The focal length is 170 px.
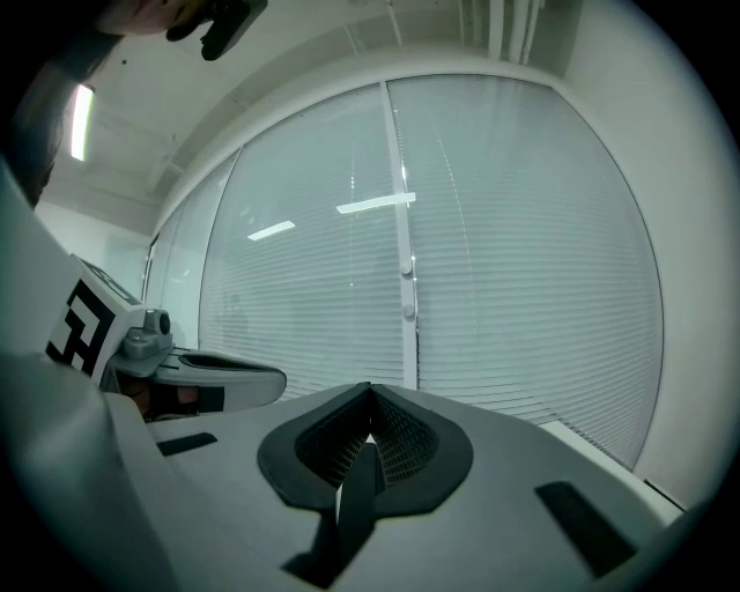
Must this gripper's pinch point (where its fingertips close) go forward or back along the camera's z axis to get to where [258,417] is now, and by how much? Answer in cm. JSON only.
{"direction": "back", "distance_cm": 5.0}

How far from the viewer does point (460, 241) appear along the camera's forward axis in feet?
1.411

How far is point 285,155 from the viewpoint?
0.692m

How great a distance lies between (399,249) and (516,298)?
33.7cm

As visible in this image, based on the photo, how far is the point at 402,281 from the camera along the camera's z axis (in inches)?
17.72

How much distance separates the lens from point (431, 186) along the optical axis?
472mm

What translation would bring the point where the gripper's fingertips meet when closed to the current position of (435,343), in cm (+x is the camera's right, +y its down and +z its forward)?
(16.8, 7.0, 31.1)

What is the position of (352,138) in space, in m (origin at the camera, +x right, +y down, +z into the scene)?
(-0.081, -0.664, 0.589)

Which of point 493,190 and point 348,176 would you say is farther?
point 348,176

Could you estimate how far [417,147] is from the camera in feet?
1.650

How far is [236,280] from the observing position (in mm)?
644

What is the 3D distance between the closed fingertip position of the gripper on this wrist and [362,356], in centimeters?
38.2

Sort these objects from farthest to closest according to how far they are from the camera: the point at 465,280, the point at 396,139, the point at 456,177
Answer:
the point at 396,139
the point at 456,177
the point at 465,280

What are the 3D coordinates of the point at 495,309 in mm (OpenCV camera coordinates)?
(312, 35, 386)

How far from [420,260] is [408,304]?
0.405 ft

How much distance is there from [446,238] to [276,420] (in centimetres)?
49.9

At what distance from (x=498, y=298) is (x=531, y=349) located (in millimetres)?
161

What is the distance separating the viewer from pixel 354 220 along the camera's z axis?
527 millimetres

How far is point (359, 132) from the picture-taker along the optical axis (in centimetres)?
58.5

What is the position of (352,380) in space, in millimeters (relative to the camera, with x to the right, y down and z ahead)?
(-55, 245, 468)

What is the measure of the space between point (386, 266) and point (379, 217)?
15.8 centimetres

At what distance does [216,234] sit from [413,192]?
1.018 meters

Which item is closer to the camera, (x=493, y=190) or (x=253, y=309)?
(x=493, y=190)

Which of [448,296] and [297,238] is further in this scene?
[297,238]

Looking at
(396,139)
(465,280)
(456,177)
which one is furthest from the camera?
(396,139)

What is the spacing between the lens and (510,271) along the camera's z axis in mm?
384

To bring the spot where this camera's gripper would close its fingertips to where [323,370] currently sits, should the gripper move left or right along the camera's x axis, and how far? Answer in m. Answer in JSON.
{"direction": "left", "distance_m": 0.139}
